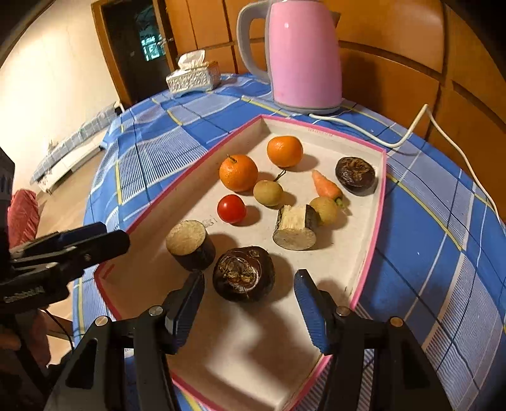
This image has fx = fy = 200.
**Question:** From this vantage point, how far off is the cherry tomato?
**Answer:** 168 mm.

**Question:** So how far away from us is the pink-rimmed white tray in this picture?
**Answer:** 120 mm.

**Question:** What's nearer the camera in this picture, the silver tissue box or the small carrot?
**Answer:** The small carrot.

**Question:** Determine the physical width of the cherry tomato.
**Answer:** 25 mm.

